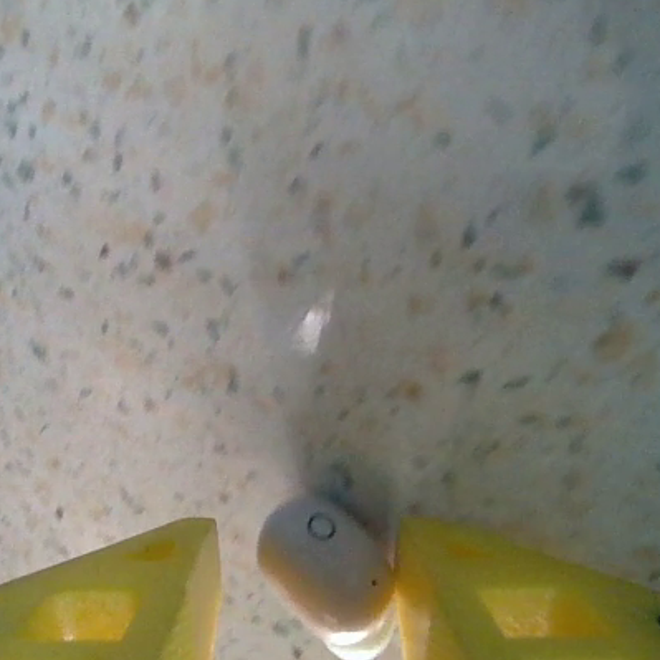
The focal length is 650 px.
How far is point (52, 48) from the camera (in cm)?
9.2
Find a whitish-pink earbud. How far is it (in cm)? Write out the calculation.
Location: (325, 559)
Opposite edges: (276, 508), (392, 635)
Size in pixels = √((392 − 276)² + (635 − 508)²) = 172 px
Real size ≈ 2.6 cm
Distance = focal length × real size ÷ size in pixels = 650 × 2.6 ÷ 172 = 9.8 cm
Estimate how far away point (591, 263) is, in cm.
6.8
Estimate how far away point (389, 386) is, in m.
0.086
